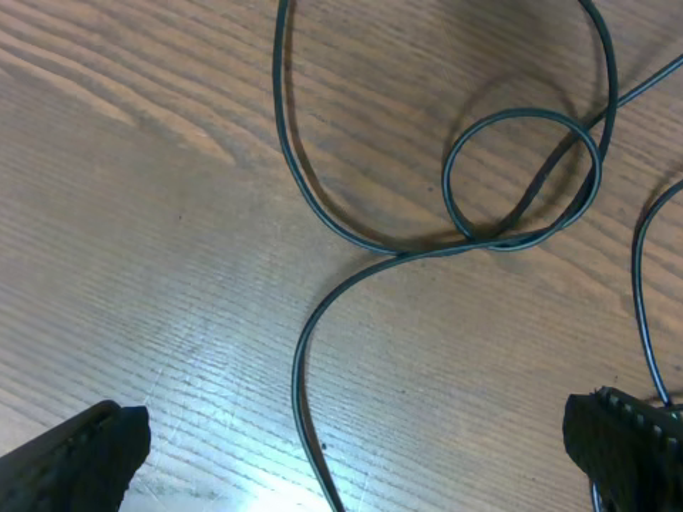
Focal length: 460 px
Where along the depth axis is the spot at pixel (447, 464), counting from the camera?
Depth: 10.6 inches.
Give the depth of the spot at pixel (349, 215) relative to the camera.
It's roughly 10.5 inches from the lens.
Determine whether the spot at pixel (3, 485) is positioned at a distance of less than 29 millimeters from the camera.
No.
